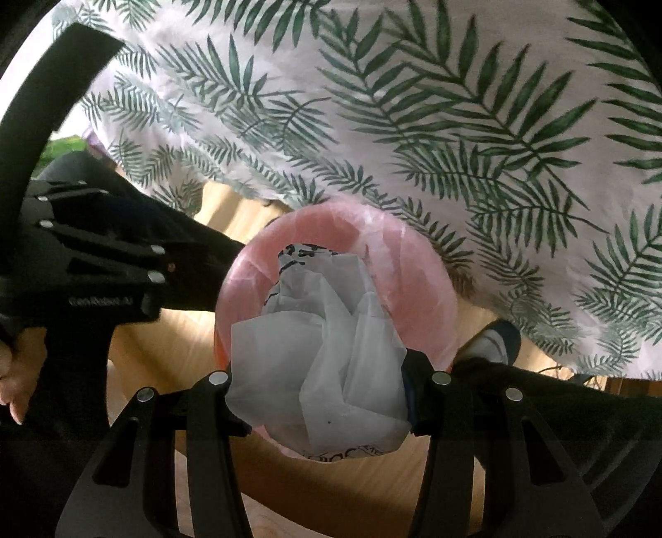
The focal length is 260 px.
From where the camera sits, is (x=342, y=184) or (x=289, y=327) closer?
(x=289, y=327)

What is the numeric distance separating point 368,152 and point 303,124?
58 mm

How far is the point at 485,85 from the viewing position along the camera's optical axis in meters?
0.075

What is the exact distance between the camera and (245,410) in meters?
0.067

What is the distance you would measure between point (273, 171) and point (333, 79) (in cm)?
20.5

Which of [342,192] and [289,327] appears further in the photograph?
[342,192]

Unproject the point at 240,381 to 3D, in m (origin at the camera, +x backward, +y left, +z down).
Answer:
(-0.072, 0.028, 0.035)

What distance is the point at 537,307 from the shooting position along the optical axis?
0.207 m

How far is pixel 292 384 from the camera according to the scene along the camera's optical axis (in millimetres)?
70

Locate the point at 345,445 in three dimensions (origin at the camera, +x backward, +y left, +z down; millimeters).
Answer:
(-69, -5, 57)

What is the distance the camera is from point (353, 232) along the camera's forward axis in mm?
317

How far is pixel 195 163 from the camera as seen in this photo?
430 millimetres

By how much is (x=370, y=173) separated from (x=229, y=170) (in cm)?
25.2

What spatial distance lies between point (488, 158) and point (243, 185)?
1.288 feet

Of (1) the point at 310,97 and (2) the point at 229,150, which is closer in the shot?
(1) the point at 310,97

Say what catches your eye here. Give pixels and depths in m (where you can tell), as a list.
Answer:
- crumpled white plastic bag (327, 352)
- bin (430, 282): 0.261 m

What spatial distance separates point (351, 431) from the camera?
0.220 feet

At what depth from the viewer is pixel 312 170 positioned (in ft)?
0.869
